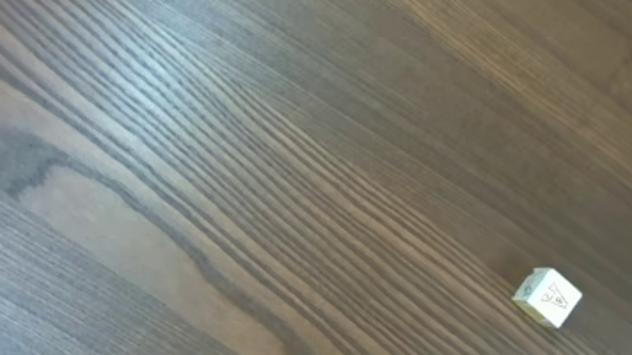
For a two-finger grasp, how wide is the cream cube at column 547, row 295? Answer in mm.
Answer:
around 35 millimeters
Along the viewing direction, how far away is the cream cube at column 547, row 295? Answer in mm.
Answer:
around 394 millimeters
